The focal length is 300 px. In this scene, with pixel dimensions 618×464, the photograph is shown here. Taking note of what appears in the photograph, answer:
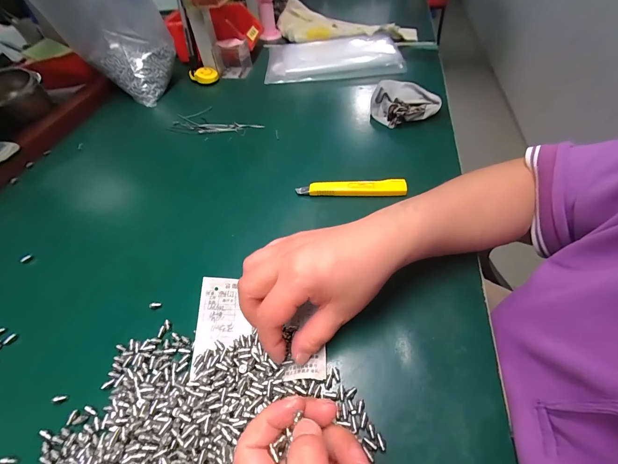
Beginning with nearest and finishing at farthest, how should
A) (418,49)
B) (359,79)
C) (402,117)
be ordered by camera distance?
1. (402,117)
2. (359,79)
3. (418,49)

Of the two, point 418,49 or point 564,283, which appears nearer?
point 564,283

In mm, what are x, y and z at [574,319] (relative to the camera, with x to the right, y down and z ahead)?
(181, 60, 204)

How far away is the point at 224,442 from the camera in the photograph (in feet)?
0.65

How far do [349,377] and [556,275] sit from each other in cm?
18.6

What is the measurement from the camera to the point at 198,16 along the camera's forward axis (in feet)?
1.77

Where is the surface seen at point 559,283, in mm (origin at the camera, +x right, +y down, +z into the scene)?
(196, 40, 233)

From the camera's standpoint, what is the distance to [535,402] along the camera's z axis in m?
0.20

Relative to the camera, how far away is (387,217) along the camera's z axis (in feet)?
0.76

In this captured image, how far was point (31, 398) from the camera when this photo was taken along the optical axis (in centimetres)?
25.3

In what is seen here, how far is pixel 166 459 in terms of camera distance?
192mm

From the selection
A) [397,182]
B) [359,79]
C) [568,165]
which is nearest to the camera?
[568,165]

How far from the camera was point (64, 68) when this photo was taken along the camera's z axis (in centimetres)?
57.7

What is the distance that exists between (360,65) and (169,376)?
23.08 inches

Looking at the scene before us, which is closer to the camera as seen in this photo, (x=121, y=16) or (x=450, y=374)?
(x=450, y=374)

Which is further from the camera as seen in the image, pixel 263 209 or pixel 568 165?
pixel 263 209

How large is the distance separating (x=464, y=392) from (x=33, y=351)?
0.37m

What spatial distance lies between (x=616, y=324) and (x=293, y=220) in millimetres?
499

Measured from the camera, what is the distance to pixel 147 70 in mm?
546

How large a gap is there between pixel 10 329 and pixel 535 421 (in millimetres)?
438

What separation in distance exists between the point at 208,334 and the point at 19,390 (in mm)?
167

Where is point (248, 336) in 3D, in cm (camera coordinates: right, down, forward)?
(-5.2, 8.9, 25.5)

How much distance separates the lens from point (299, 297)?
8.16 inches
